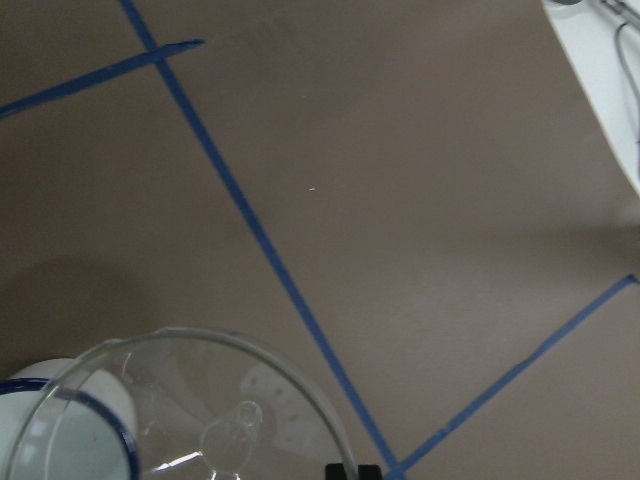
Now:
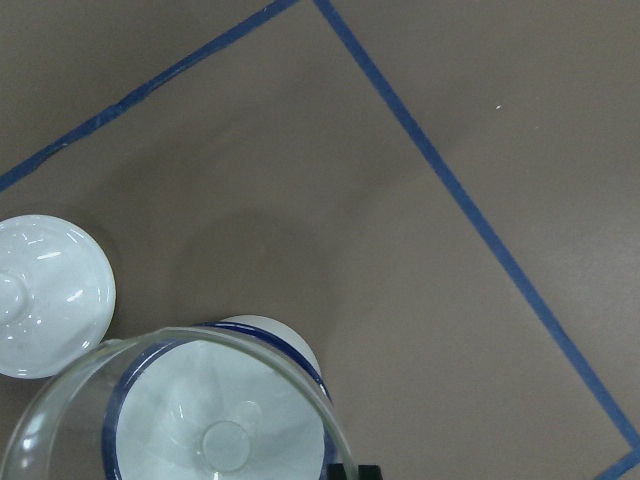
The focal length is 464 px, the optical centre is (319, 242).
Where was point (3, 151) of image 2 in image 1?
out of view
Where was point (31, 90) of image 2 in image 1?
out of view
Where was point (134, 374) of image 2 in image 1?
out of view
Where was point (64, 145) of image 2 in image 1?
out of view
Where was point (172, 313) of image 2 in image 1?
out of view
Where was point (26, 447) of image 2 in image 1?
out of view
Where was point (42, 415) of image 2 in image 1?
out of view
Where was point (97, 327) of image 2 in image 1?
out of view
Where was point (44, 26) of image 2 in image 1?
out of view
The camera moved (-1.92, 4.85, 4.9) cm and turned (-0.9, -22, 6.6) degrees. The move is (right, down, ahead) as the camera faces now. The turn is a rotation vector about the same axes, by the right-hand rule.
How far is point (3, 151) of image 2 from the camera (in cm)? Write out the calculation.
Same point in image 1: out of view, so can't triangulate
Depth by eye ~ 32.6 cm
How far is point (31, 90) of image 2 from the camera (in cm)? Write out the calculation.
Same point in image 1: out of view, so can't triangulate
Depth by eye ~ 32.8 cm
